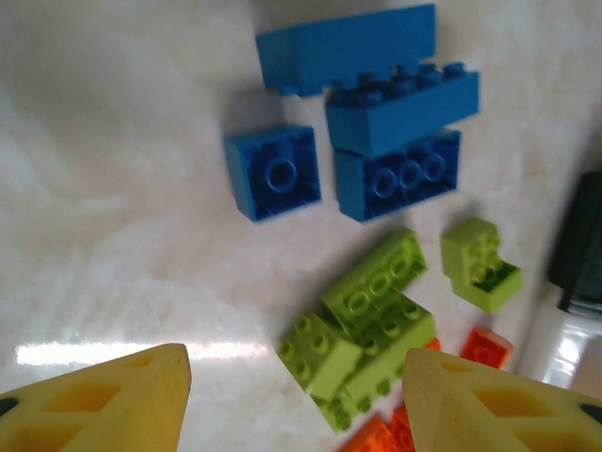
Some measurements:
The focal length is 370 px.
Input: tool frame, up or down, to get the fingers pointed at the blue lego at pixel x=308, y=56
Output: Go up.
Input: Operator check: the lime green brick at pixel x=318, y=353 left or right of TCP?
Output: Right, judging by the image.
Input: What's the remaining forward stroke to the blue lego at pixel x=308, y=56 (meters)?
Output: Around 0.068 meters forward.
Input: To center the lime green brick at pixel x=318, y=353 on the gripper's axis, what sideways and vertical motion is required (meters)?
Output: Go 0.010 meters right and 0.064 meters down.
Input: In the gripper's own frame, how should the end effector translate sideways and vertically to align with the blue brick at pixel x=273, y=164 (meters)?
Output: Move 0.010 meters left and 0.032 meters up.
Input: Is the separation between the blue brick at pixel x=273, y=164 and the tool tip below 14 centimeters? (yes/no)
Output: Yes.
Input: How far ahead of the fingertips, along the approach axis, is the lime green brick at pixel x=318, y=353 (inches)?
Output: Around 2.7 inches to go.
